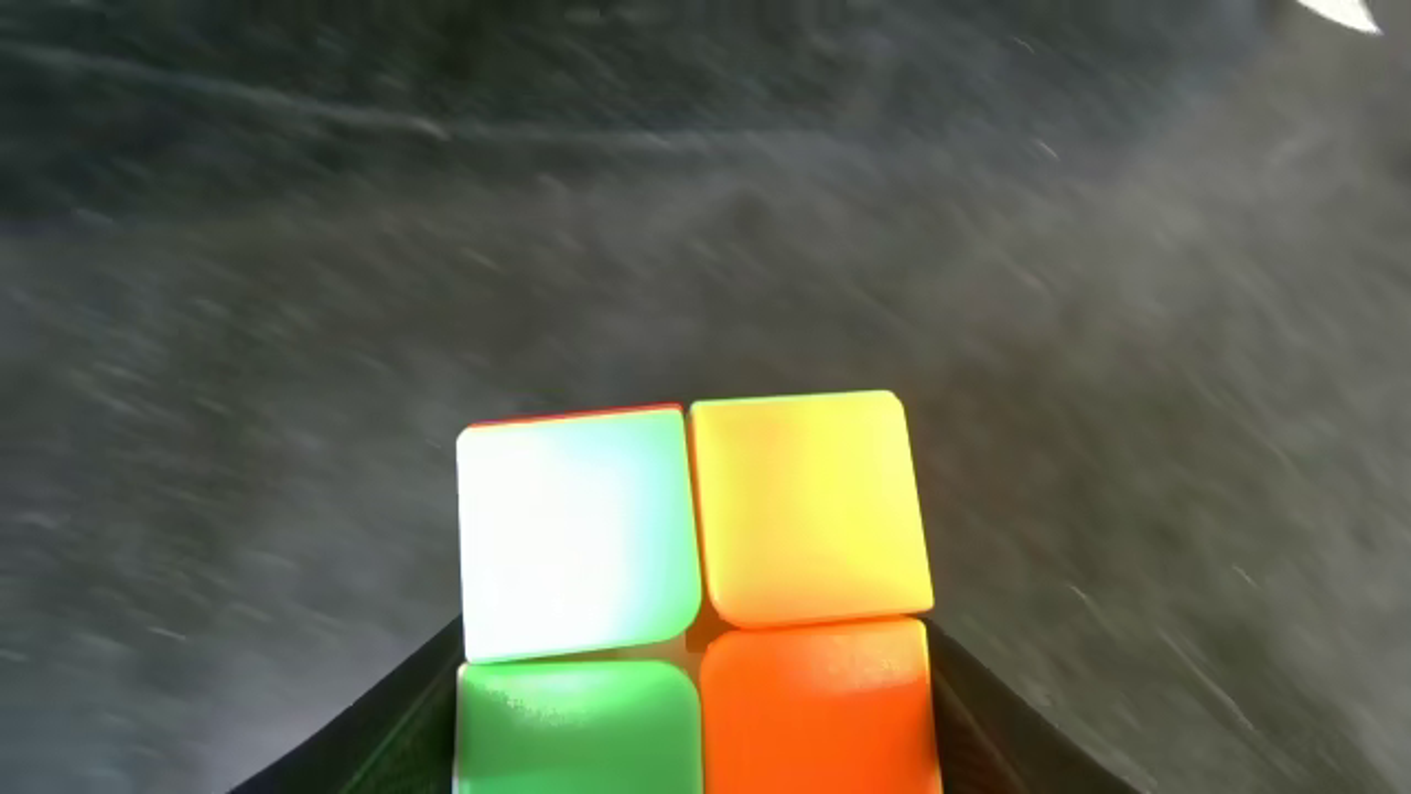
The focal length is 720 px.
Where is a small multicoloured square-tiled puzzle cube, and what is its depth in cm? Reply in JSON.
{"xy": [589, 486], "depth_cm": 8.1}
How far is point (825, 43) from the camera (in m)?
0.23
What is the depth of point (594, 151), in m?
0.21
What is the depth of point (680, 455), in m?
0.08
